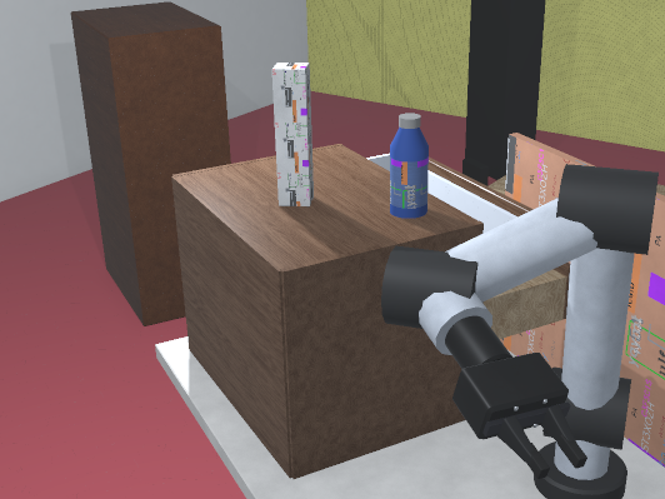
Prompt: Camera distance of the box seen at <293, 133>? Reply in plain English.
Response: Looking through the camera, the box seen at <293, 133> is about 131 cm away.

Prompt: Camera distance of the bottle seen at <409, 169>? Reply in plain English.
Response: Looking through the camera, the bottle seen at <409, 169> is about 127 cm away.

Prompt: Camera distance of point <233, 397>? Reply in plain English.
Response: Looking through the camera, point <233, 397> is about 144 cm away.

